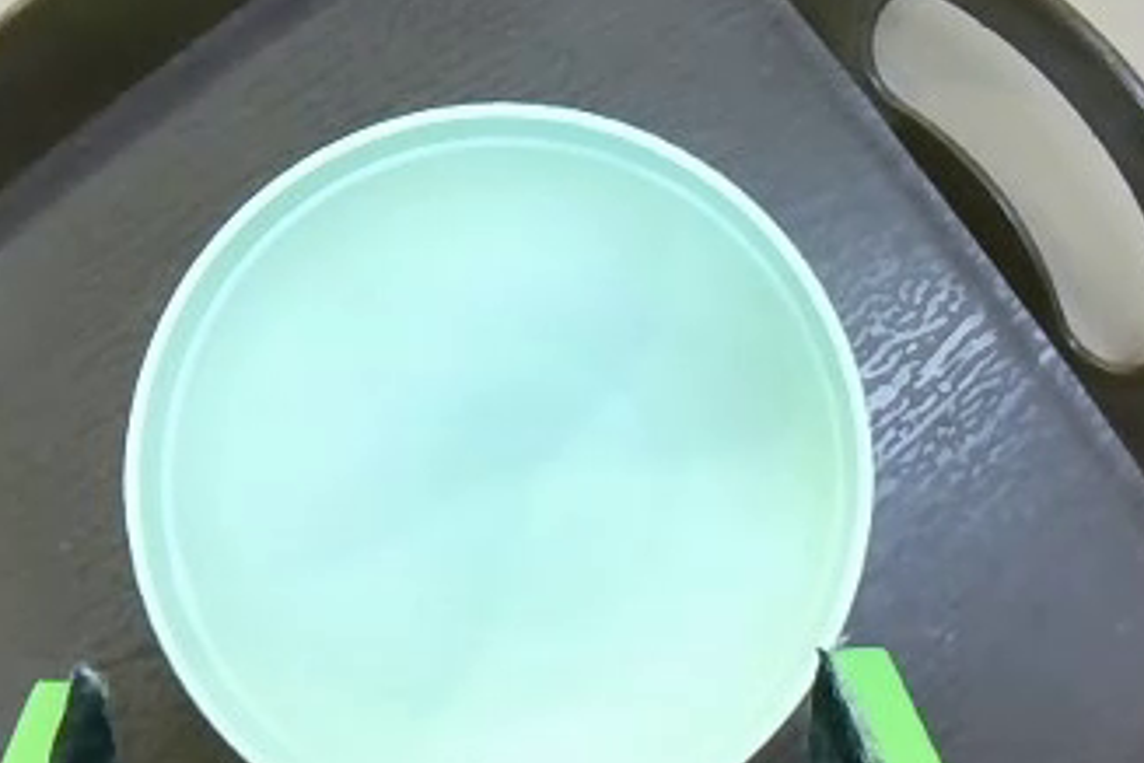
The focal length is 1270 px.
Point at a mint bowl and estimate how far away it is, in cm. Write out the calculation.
Location: (498, 474)
Opposite edges: (127, 479), (872, 479)
Size in pixels = 872 - 127 = 745 px
Actual size ≈ 11.3 cm
Distance = focal length × actual size / size in pixels = 1270 × 11.3 / 745 = 19.3 cm
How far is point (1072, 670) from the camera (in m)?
0.23
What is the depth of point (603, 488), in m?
0.19
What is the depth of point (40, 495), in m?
0.25
